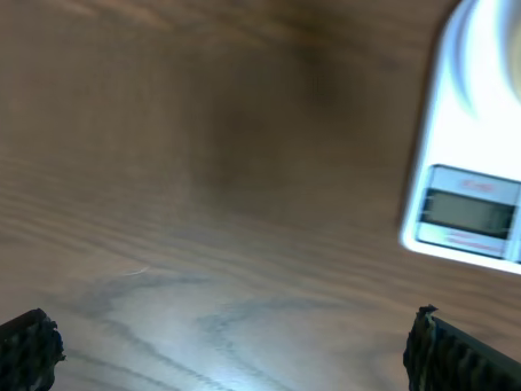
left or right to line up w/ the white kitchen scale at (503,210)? Right
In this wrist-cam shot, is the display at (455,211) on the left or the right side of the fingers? Right
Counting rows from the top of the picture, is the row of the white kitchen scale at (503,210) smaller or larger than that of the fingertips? Smaller
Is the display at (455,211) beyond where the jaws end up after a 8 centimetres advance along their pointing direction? Yes
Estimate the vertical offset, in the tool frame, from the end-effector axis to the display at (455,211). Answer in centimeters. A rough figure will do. Down 4 centimetres
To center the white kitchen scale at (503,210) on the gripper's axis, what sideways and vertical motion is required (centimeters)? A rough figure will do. Right 18 centimetres / down 4 centimetres
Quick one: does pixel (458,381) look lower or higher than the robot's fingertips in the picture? Lower
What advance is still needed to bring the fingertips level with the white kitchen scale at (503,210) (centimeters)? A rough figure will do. 16 centimetres
